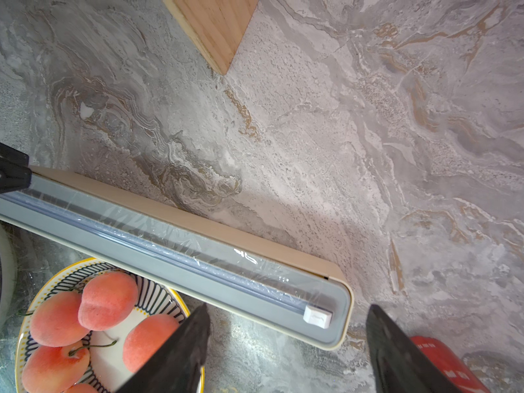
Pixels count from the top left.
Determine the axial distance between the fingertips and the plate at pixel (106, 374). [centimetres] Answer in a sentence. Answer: Counting only the direction the gripper points, the plate at pixel (106, 374) is ahead of the jaw tips by 7.4 centimetres.
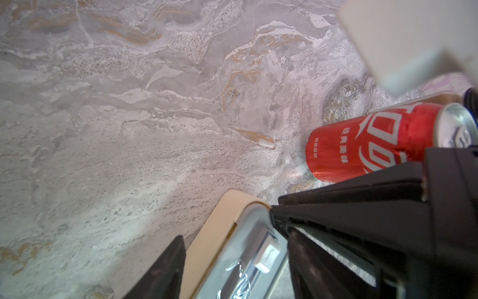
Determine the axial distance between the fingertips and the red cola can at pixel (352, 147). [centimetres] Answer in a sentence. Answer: Counting only the direction the gripper points, the red cola can at pixel (352, 147) is ahead of the jaw tips by 6.8 centimetres.
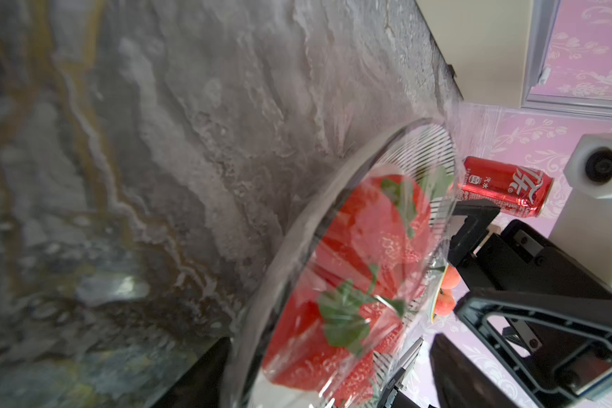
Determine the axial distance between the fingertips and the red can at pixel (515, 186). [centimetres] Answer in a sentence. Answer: Counting only the direction the gripper points, the red can at pixel (515, 186) is ahead of the jaw tips by 24.2 centimetres.
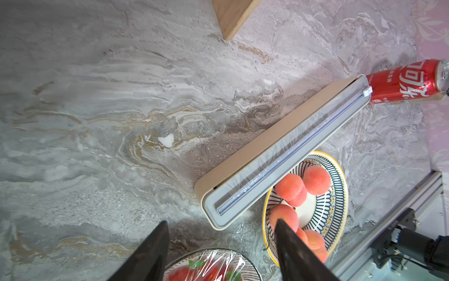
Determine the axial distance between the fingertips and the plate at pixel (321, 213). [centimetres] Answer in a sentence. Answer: Counting only the direction the gripper points, the plate at pixel (321, 213) is ahead of the jaw tips by 17.2 centimetres.
